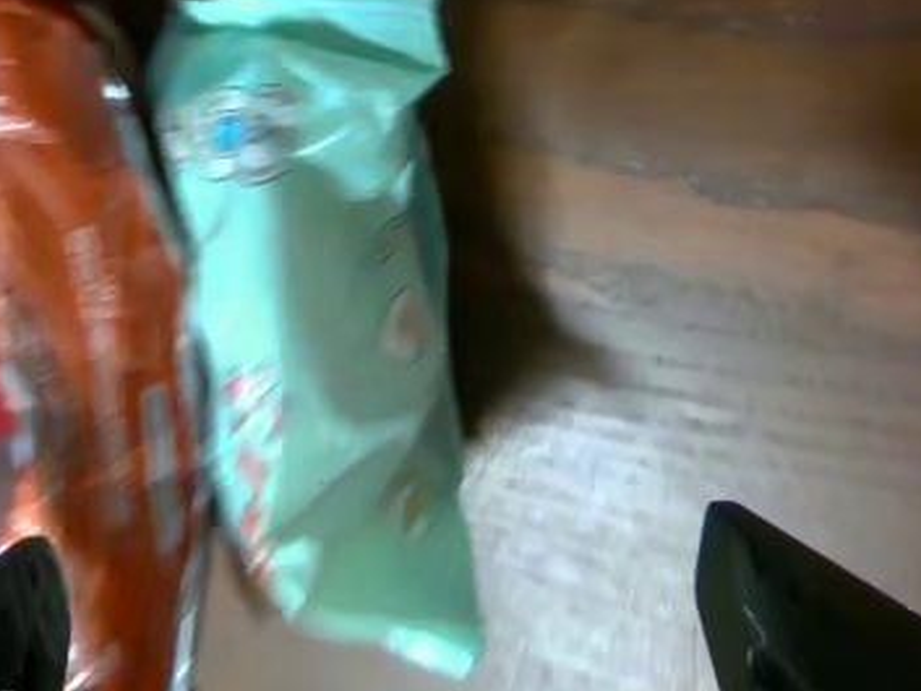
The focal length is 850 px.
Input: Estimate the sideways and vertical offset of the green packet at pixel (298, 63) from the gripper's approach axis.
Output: left 0.3 in, then up 2.0 in
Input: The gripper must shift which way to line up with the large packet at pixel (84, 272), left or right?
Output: left
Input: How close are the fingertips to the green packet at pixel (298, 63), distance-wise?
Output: 2.8 in
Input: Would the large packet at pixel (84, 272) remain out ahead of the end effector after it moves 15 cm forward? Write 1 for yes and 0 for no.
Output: 0
